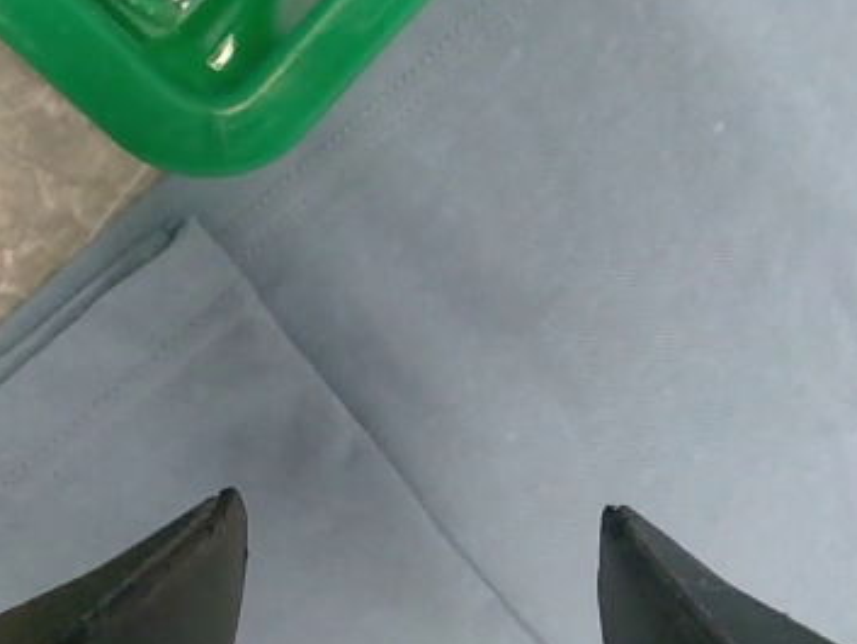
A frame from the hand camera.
Only counting the approach direction, the cloth at [756, 215] is forward of the fingertip plane by 0.127m.
With respect to the gripper tips, the lateral displacement of the cloth at [756, 215] is 0.086m right.
